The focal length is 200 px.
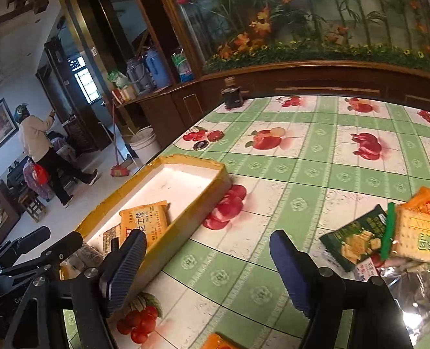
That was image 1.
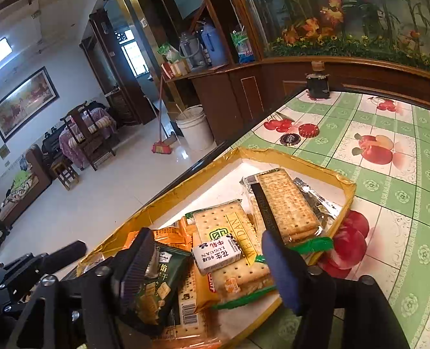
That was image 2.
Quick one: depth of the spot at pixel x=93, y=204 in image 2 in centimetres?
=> 192.3 cm
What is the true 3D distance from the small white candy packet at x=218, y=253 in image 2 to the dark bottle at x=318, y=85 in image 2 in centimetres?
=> 46.4 cm
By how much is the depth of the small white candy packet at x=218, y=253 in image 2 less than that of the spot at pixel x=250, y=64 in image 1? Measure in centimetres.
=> 101.5 cm
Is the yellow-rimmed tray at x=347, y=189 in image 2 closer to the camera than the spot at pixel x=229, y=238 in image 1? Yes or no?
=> yes
